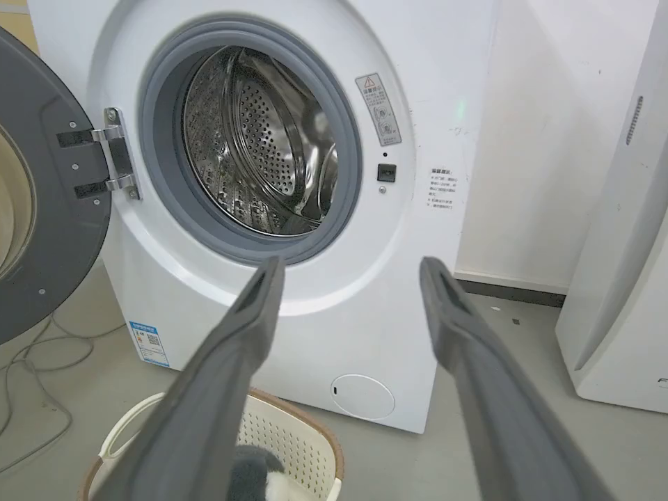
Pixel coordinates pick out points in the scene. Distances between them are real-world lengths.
From the spot at pixel (629, 42) to the spot at pixel (1, 271) it is 45.4 inches.
From the viewpoint of this photo, the spot at pixel (145, 333) is 27.7 inches away.
A string stretched from the spot at pixel (202, 72) to the spot at pixel (325, 413) would measure 24.6 inches.
Between the spot at pixel (325, 413) and the spot at pixel (202, 72), the lens is nearest to the spot at pixel (202, 72).
Looking through the camera, the spot at pixel (445, 110) is about 13.8 inches away.
In camera coordinates, the spot at pixel (1, 271) has a depth of 18.1 inches.
A straight line from the spot at pixel (445, 110) to the spot at pixel (165, 114) would be 15.9 inches long.
The distance from the camera to the spot at pixel (629, 42) is 25.3 inches.
